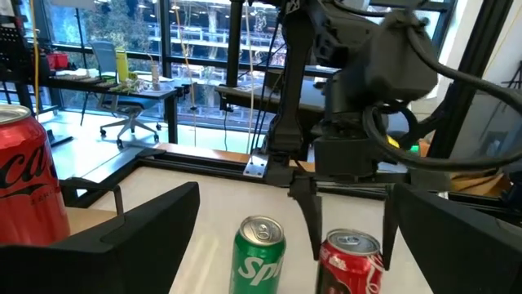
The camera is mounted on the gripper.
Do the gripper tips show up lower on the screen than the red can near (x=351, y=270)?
no
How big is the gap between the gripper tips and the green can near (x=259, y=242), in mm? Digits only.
209
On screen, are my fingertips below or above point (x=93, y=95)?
below
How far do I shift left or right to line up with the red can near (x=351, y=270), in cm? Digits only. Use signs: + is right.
7.5
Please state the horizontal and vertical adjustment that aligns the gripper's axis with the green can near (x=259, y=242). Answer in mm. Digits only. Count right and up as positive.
-15, -145
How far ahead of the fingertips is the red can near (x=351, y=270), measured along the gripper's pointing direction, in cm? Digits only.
10.5
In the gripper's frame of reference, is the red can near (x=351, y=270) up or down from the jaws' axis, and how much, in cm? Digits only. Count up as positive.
-14.3
